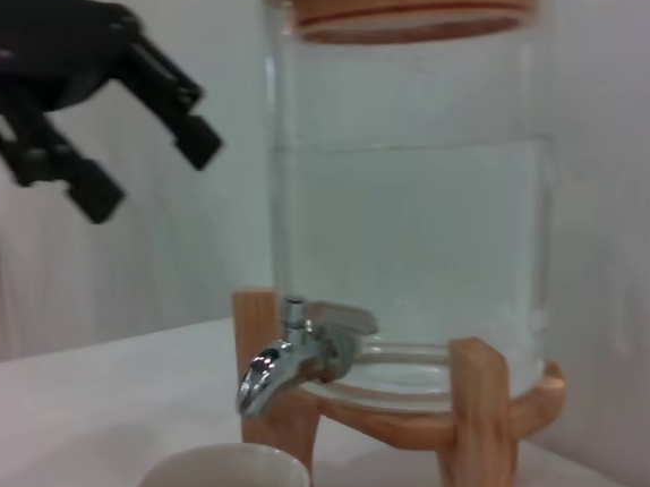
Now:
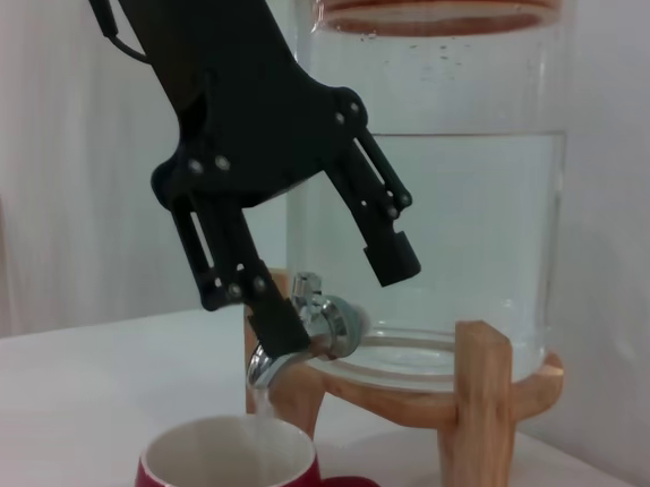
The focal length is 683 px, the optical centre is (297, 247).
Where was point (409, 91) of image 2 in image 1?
[389, 103]
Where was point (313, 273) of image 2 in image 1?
[302, 296]
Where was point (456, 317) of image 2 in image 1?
[451, 333]
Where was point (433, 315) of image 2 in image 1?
[425, 332]
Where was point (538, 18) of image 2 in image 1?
[516, 21]
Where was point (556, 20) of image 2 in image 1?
[534, 22]
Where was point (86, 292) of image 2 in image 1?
[84, 309]
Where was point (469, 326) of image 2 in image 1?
[463, 344]
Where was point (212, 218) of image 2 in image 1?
moved
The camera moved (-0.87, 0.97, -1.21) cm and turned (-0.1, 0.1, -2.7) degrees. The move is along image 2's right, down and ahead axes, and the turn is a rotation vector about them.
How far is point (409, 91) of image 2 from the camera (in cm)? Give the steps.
Same point in image 1: (389, 103)
Lens distortion: small
Corrected for the turn = (389, 103) rotated by (0.1, -0.1, 2.7) degrees = (395, 106)
Shift in y = 106 - 91 = 15 px
Pixels from centre = 106 - 247 = -141 px
Depth = (focal length * move down - pixels from centre * move ahead) / shift = (683 * 0.97 - (-141) * (-1.21)) / 15 = (662.51 - 170.61) / 15 = 491.9 / 15 = 32.8 cm
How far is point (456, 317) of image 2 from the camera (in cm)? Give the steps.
Same point in image 1: (451, 333)
Lens distortion: small
Corrected for the turn = (451, 333) rotated by (0.1, -0.1, 2.7) degrees = (446, 339)
Shift in y = 339 - 317 = 22 px
Pixels from centre = 339 - 247 = 92 px
Depth = (focal length * move down - pixels from centre * move ahead) / shift = (683 * 0.97 - 92 * (-1.21)) / 22 = (662.51 - (-111.32)) / 22 = 773.83 / 22 = 35.2 cm
